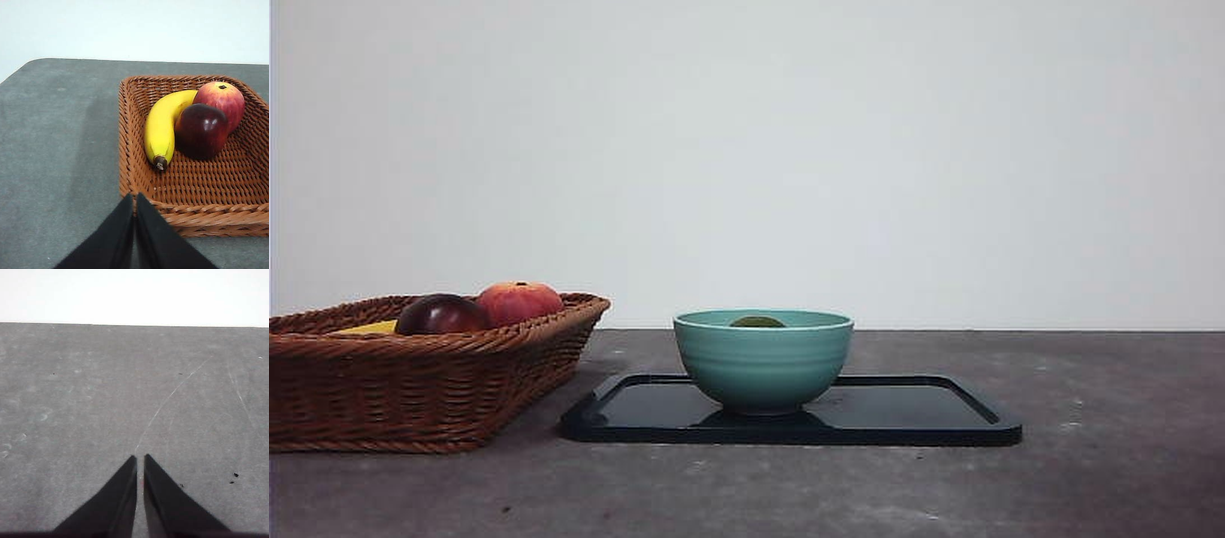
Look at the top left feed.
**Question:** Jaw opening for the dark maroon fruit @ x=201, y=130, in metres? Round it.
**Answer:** It's about 0.06 m across.

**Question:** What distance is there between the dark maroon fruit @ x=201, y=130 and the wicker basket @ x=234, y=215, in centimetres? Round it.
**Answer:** I'd say 13 cm.

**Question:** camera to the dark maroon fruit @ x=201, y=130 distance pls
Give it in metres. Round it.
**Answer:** The camera is 0.30 m from the dark maroon fruit @ x=201, y=130.

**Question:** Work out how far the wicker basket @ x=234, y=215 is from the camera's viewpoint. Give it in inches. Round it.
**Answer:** Around 8 in.

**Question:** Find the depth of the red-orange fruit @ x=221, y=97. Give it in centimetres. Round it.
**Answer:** 34 cm, roughly.

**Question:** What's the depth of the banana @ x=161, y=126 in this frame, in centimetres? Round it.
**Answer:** That's 32 cm.

